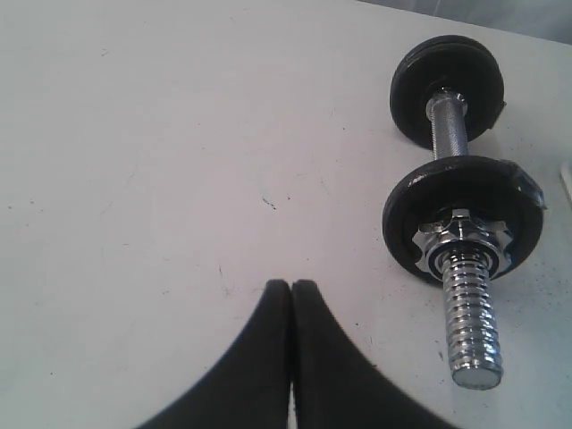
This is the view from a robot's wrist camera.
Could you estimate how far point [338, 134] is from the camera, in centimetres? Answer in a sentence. The camera's distance to point [338, 134] comes out to 38.9 centimeters.
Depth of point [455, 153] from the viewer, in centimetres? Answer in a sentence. From where the picture was taken, point [455, 153] is about 30.2 centimeters away.
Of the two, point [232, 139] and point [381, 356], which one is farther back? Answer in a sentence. Comparing point [381, 356] and point [232, 139], the more distant object is point [232, 139].
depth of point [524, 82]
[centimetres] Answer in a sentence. Point [524, 82] is at a depth of 52.8 centimeters.
